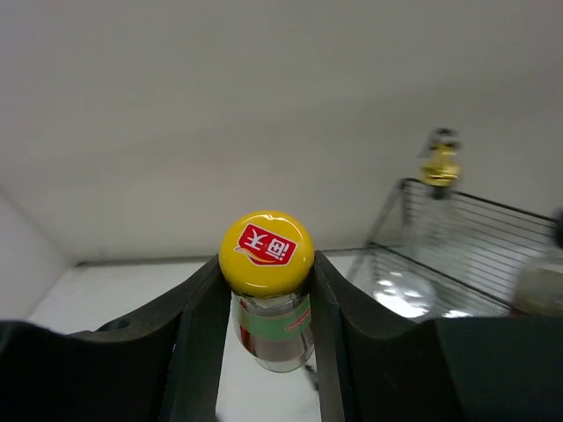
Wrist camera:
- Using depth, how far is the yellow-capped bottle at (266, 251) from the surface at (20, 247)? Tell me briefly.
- Going straight from the yellow-capped bottle at (266, 251) to the surface at (20, 247) covers 91.6 cm.
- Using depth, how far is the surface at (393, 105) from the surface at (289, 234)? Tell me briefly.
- Going straight from the surface at (393, 105) to the surface at (289, 234) covers 43.3 cm.
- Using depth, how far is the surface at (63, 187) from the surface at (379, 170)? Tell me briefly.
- Going straight from the surface at (63, 187) to the surface at (379, 170) covers 65.3 cm.
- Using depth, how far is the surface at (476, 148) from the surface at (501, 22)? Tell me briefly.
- Going straight from the surface at (476, 148) to the surface at (501, 22) covers 16.9 cm.
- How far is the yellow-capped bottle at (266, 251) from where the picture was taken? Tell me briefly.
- From the lens, the yellow-capped bottle at (266, 251) is about 11.6 cm away.
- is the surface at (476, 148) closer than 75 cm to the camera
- Yes.
